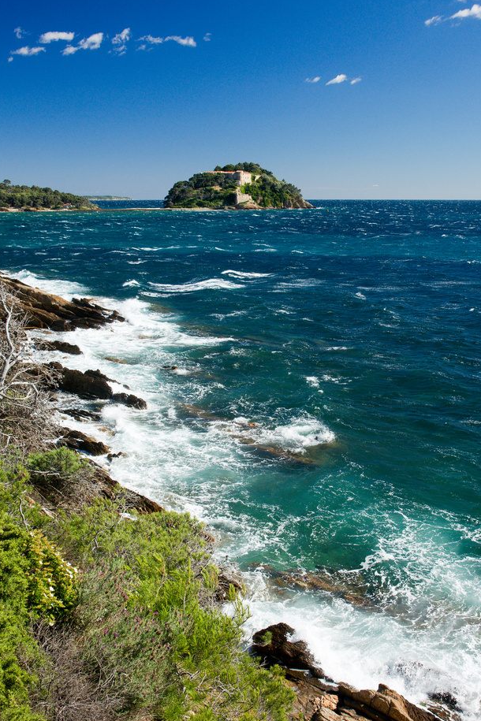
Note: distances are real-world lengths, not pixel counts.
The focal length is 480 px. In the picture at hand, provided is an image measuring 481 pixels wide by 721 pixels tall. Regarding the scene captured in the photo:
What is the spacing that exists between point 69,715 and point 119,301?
3543cm

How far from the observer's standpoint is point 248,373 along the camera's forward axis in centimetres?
2449

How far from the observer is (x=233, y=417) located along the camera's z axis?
64.7 feet

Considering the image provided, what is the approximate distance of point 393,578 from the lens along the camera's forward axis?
11701mm

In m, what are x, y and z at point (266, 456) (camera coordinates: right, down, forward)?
(0.91, 3.41, 16.85)

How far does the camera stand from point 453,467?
54.2 ft

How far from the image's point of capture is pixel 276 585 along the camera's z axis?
1126cm

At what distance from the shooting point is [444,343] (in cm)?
2920

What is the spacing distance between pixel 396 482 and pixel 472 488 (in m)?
2.41

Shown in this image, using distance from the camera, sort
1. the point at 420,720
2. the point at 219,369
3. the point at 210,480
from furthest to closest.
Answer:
the point at 219,369 → the point at 210,480 → the point at 420,720

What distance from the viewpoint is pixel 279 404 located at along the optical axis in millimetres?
21044

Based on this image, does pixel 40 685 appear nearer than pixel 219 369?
Yes

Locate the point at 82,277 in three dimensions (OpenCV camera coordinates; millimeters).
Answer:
(-15320, -8003, 47087)

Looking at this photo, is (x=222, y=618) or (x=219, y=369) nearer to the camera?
(x=222, y=618)

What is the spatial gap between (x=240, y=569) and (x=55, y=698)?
7723 millimetres

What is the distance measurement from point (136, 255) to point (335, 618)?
5930 cm

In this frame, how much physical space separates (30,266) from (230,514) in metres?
45.1

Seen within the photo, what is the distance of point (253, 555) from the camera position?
1211 cm

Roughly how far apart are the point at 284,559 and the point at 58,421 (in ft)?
31.3

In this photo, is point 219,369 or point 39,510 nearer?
point 39,510

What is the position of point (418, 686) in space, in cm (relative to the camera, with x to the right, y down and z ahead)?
(338, 620, 883)

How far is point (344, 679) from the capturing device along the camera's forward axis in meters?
8.80

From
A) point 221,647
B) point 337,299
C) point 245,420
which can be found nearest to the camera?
point 221,647
